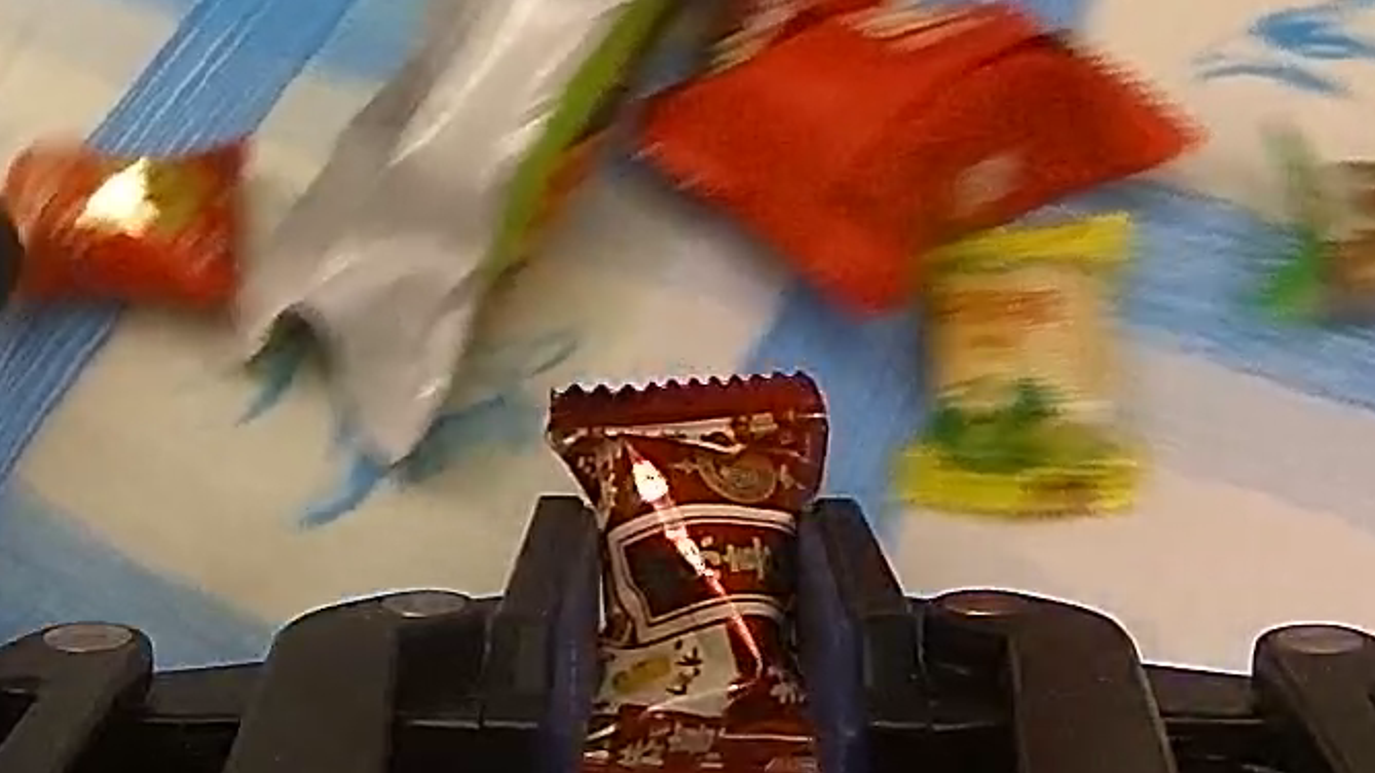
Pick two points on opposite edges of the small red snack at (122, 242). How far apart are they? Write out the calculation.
Real span ≈ 2.2 cm
Edges: (122, 159), (122, 307)
Span in the image = 307 - 159 = 148 px
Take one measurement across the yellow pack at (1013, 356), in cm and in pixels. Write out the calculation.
Real span ≈ 4.0 cm
Edges: (1007, 226), (1022, 519)
Span in the image = √((1022 - 1007)² + (519 - 226)²) = 293 px
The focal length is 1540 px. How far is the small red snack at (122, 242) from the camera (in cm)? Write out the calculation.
Distance = focal length × real span / span in the image = 1540 × 2.2 / 148 = 22.9 cm
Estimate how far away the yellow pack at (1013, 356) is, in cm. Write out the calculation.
Distance = focal length × real span / span in the image = 1540 × 4.0 / 293 = 21.0 cm
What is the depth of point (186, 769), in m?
0.083
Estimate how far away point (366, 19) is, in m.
0.257
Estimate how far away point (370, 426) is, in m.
0.201
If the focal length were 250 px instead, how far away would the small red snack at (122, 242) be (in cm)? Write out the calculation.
Distance = focal length × real span / span in the image = 250 × 2.2 / 148 = 3.7 cm
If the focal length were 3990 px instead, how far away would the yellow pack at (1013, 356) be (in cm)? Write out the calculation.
Distance = focal length × real span / span in the image = 3990 × 4.0 / 293 = 54.5 cm
